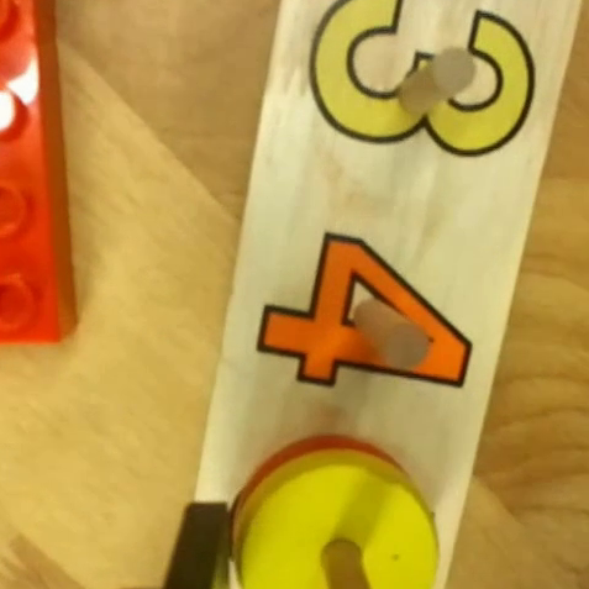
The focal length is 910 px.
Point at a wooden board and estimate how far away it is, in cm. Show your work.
Pixel: (390, 199)
Edge pixels: (239, 250), (508, 312)
Span in the image = √((508 - 239)² + (312 - 250)²) = 276 px
Actual span ≈ 5.5 cm
Depth = focal length · actual span / span in the image = 910 · 5.5 / 276 = 18.1 cm
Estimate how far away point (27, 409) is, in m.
0.182
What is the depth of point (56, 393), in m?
0.182
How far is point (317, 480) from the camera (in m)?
0.165
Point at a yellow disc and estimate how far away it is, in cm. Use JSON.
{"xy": [336, 495], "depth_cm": 16.6}
